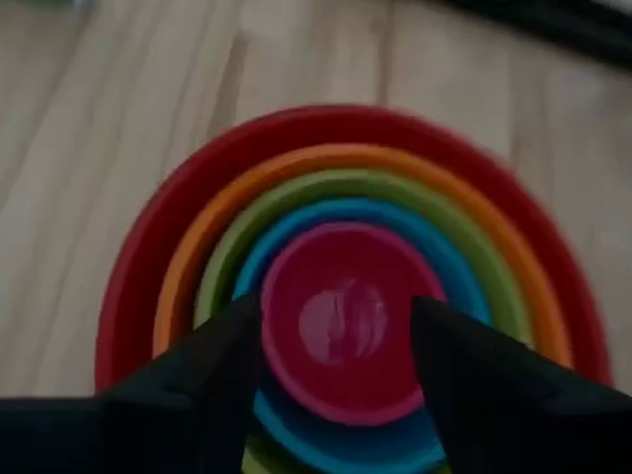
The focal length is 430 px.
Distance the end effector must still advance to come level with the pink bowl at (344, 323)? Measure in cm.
12.8 cm.

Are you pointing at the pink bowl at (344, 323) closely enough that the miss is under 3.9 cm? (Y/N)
N.

